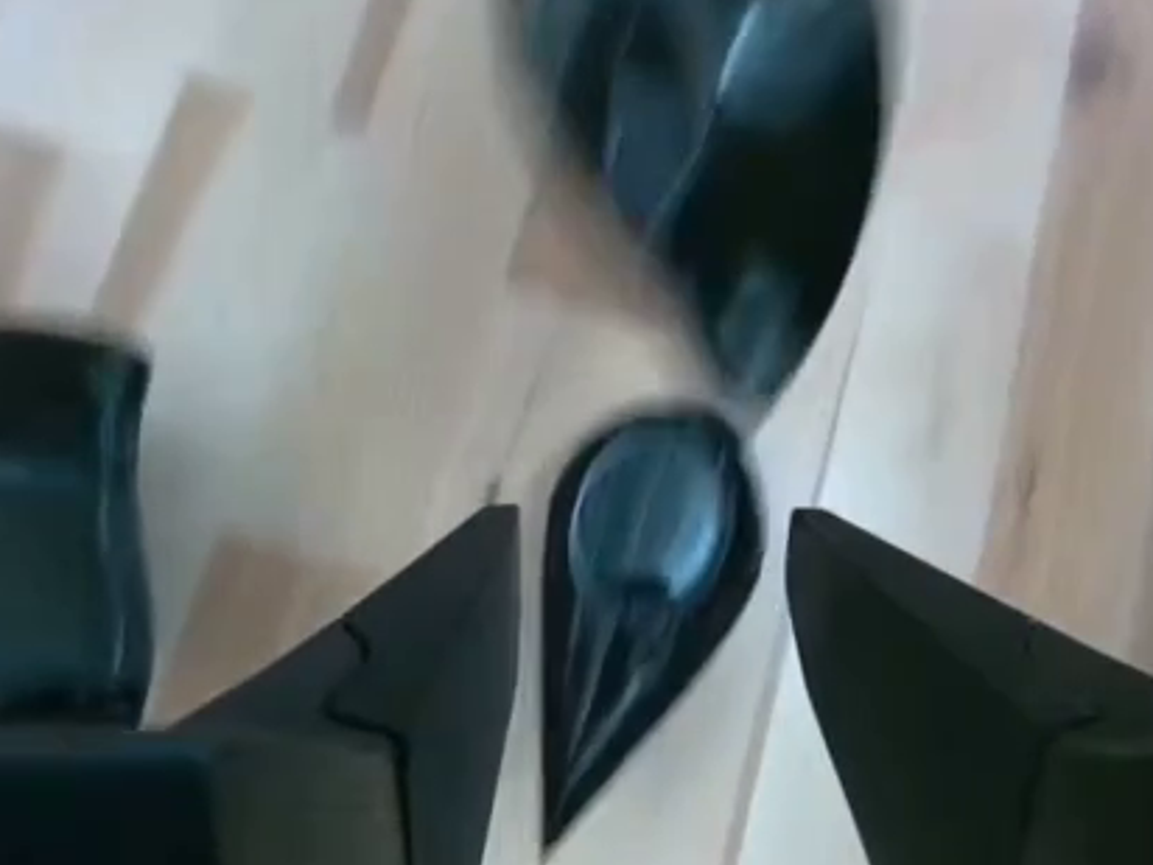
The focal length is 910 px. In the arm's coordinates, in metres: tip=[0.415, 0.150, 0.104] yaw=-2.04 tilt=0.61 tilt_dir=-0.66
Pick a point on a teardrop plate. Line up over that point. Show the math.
Teardrop plate: at (636, 552)
Where the gripper would land: (565, 572)
Error right in the image ≈ 0.017 m
Error up in the image ≈ 0.005 m
Image right, in the arm's axes = (cos(yaw), sin(yaw)) = (cos(-2.04), sin(-2.04)) = (-0.452, -0.892)
Image up, in the arm's axes = (-sin(yaw), cos(yaw)) = (0.892, -0.452)
Move = error right × image right + error up × image up = 0.017 × (-0.452, -0.892) + 0.005 × (0.892, -0.452) = (-0.003, -0.017) m
Target = tip + move = (0.415, 0.150) + (-0.003, -0.017) = (0.412, 0.133) m
Length of the move = √((-0.003)² + (-0.017)²) = 0.017 m
Lined up before moving (within 0.02 m)? 0.017 < 0.02, so yes
